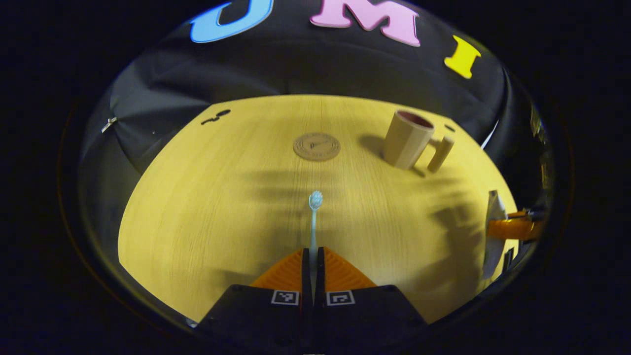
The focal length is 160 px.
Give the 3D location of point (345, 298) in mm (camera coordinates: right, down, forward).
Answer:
(16, 70, 60)

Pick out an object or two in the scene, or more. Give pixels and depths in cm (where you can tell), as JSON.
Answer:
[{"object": "desktop", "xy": [206, 197], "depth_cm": 21.4}, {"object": "cup", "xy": [406, 139], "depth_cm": 21.5}, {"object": "toothbrush", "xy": [314, 216]}, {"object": "round coaster", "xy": [317, 146], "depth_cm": 30.2}]

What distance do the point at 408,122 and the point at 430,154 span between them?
16.7 centimetres

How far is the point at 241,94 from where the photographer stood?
1.611 ft

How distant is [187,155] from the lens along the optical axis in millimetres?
285

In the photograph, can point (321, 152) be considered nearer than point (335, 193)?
No

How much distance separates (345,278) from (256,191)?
0.189 meters

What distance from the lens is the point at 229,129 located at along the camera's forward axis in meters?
0.353

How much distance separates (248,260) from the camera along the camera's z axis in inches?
6.20

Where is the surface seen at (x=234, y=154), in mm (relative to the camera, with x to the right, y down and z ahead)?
(-162, -60, 285)

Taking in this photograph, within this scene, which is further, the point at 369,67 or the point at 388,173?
the point at 369,67

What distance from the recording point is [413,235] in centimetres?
17.8

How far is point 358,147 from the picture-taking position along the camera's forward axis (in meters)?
0.305

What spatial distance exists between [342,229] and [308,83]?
1.772ft

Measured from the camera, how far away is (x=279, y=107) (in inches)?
17.31

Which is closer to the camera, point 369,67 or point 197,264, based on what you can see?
point 197,264

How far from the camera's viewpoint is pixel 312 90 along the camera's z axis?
1.622ft

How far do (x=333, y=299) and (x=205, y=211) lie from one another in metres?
0.225
